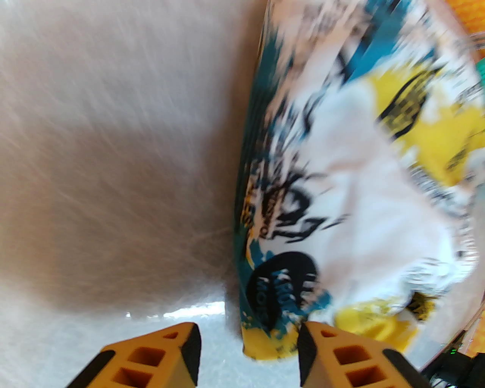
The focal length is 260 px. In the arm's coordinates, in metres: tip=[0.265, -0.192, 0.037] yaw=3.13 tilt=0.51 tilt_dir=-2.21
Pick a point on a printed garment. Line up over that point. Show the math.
Printed garment: at (361, 172)
Going straight down, the gripper lands at: (209, 290)
Error right in the picture ~ 0.045 m
Error up in the picture ~ 0.057 m
Picture right, in the arm's axes = (cos(yaw), sin(yaw)) = (cos(3.13), sin(3.13)) = (-1.000, 0.012)
Picture up, in the arm's axes = (-sin(yaw), cos(yaw)) = (-0.012, -1.000)
Move = error right * picture right + error up * picture up = 0.045 * (-1.000, 0.012) + 0.057 * (-0.012, -1.000) = (-0.046, -0.056) m
New position = tip + move = (0.265, -0.192) + (-0.046, -0.056) = (0.219, -0.248) m
Length of the move = sqrt((-0.046)**2 + (-0.056)**2) = 0.072 m
Lined up before moving (within 0.02 m)? 0.072 >= 0.02, so no
